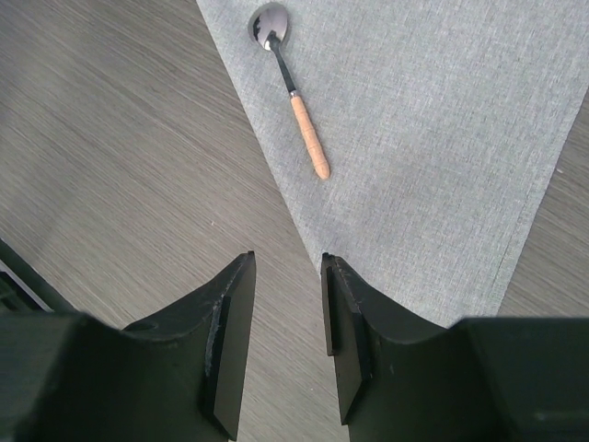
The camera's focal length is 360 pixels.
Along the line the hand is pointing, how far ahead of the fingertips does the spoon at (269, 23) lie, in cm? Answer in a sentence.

Along where the gripper points, the separation between its tips and the spoon at (269, 23) is 25.7 cm.

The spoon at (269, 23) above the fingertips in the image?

Yes.

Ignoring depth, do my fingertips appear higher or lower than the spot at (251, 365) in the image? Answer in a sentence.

The fingertips are higher in the image.

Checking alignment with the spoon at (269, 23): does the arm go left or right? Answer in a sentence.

The spoon at (269, 23) lies to the gripper's left.

